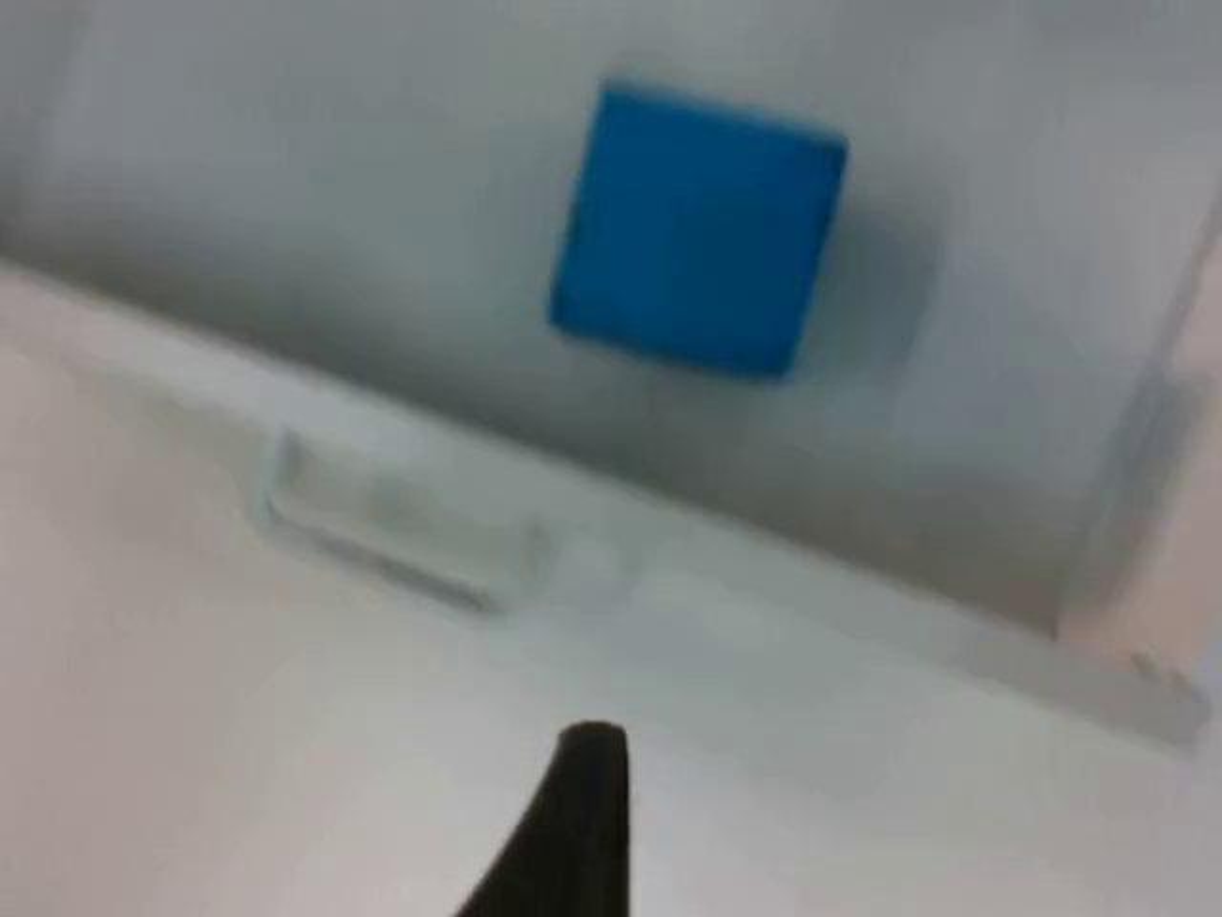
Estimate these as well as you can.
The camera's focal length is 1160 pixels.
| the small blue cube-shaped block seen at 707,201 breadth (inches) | 1.9 |
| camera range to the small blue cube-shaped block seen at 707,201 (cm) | 22.5 |
